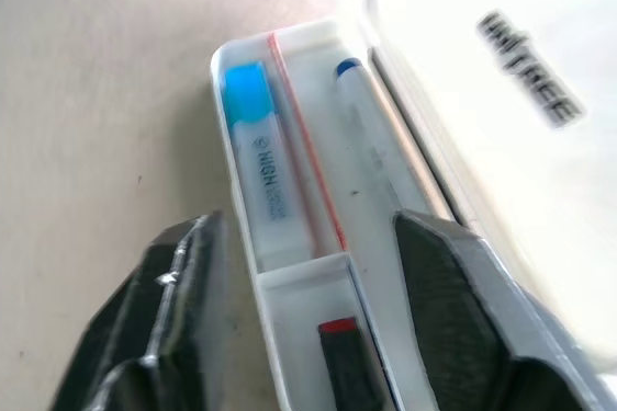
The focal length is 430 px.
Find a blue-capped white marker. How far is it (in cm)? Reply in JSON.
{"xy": [281, 235], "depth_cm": 18.1}
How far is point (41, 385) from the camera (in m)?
0.17
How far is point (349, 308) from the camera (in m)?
0.17
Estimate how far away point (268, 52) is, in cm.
24.7
